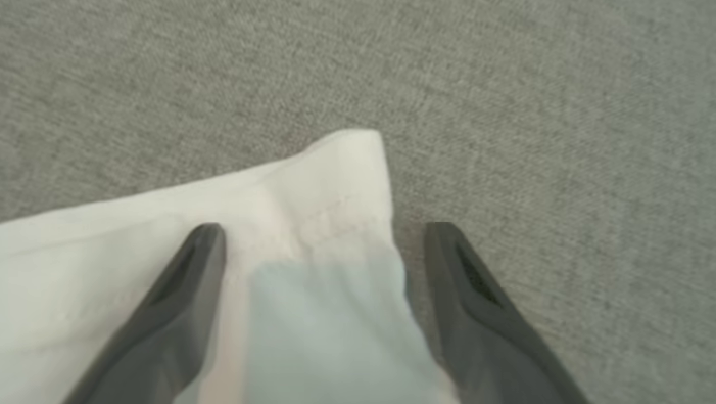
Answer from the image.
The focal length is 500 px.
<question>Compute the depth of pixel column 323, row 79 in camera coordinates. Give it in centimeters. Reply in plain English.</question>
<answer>The distance from the camera to pixel column 323, row 79 is 10.6 centimeters.</answer>
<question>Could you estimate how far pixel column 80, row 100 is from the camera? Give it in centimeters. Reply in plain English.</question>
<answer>Seen from the camera, pixel column 80, row 100 lies at a depth of 9.3 centimeters.</answer>
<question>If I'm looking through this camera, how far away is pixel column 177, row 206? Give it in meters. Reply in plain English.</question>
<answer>The depth of pixel column 177, row 206 is 0.094 meters.</answer>
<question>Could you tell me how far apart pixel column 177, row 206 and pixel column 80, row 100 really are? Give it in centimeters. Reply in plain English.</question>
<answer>Measured in 3D, the distance from pixel column 177, row 206 to pixel column 80, row 100 is 2.9 centimeters.</answer>
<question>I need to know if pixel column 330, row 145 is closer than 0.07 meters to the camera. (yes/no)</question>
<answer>no</answer>
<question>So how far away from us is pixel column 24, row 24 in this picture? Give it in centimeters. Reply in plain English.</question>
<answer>Seen from the camera, pixel column 24, row 24 lies at a depth of 9.4 centimeters.</answer>
